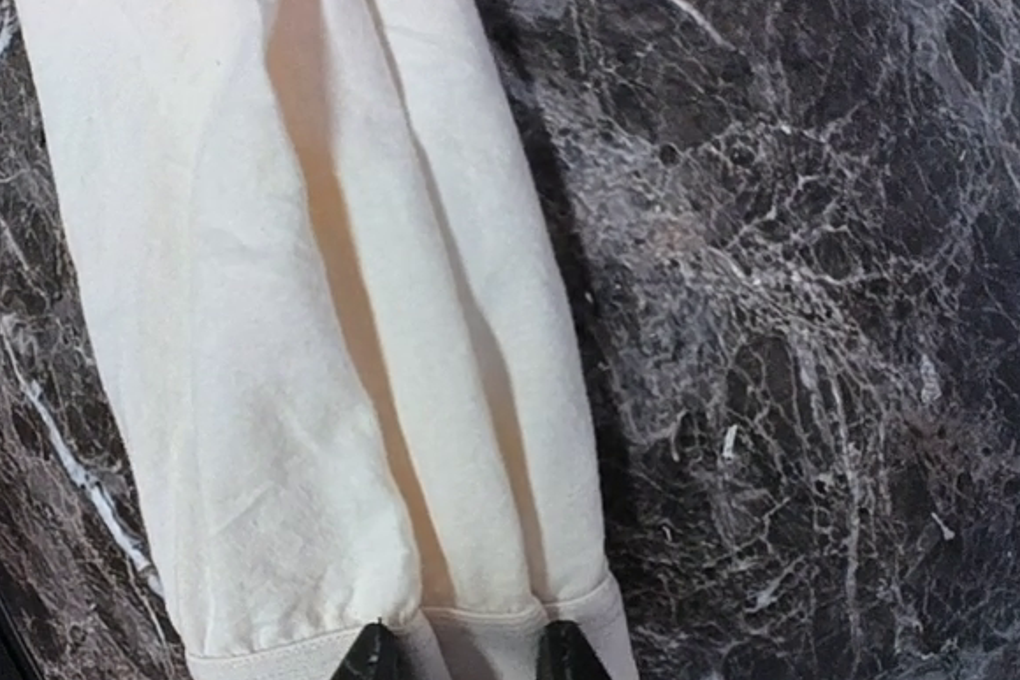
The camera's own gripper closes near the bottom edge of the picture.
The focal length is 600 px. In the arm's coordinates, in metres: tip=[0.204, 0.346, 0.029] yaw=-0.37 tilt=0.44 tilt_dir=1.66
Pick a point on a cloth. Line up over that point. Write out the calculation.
Cloth: pixel (327, 315)
Going straight down, the gripper lands at: (467, 678)
Gap right in the image ≈ -0.019 m
Gap up in the image ≈ 0.060 m
Image right, in the arm's axes = (cos(yaw), sin(yaw)) = (cos(-0.37), sin(-0.37)) = (0.932, -0.362)
Image up, in the arm's axes = (-sin(yaw), cos(yaw)) = (0.362, 0.932)
Move = gap right × image right + gap up × image up = -0.019 × (0.932, -0.362) + 0.060 × (0.362, 0.932) = (0.004, 0.063) m
New position = tip + move = (0.204, 0.346) + (0.004, 0.063) = (0.208, 0.409) m
Length of the move = √(0.004² + 0.063²) = 0.063 m
Lined up already (within 0.02 m)? 0.063 ≥ 0.02, so no
